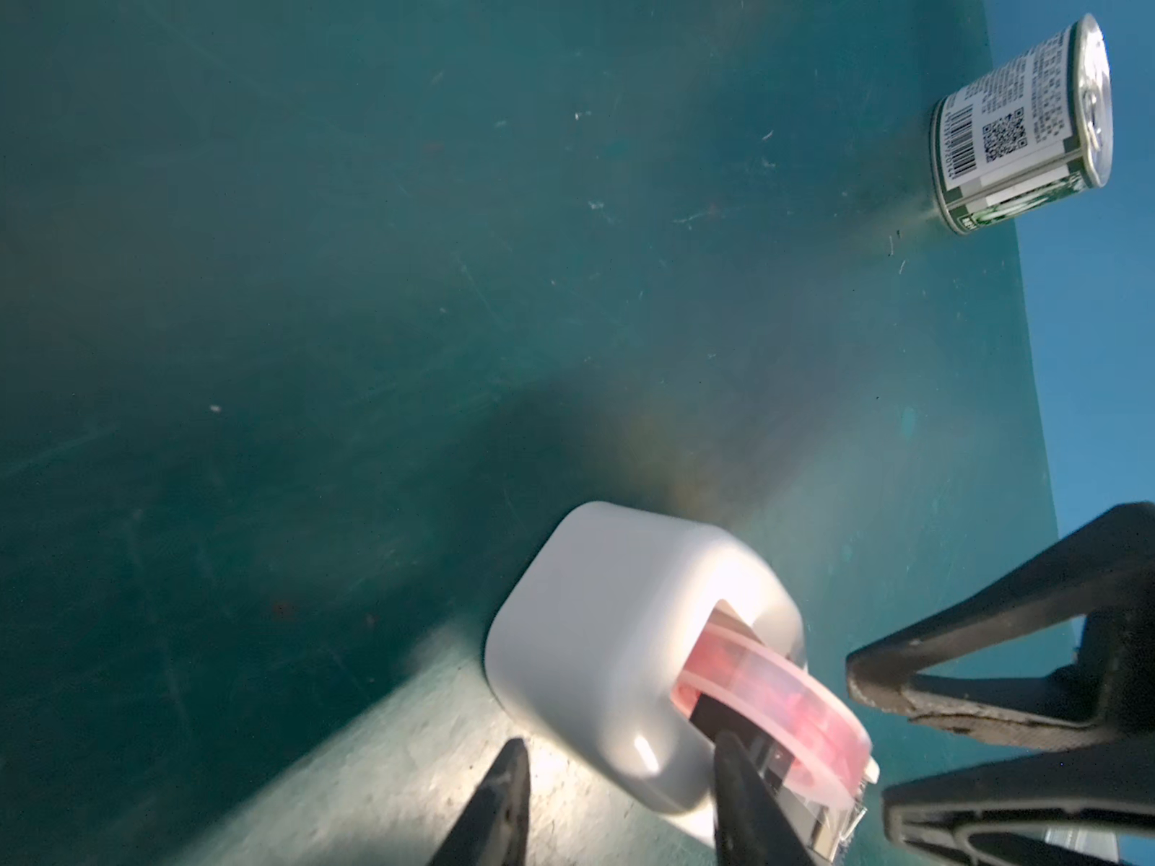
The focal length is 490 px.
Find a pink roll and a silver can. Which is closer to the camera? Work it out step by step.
Pink roll: at (761, 697), depth ≈ 9.6 cm
Silver can: at (1023, 122), depth ≈ 23.1 cm
Depths: 9.6 < 23.1
Answer: pink roll
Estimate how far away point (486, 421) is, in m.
0.116
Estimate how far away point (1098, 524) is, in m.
0.135
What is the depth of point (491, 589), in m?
0.116
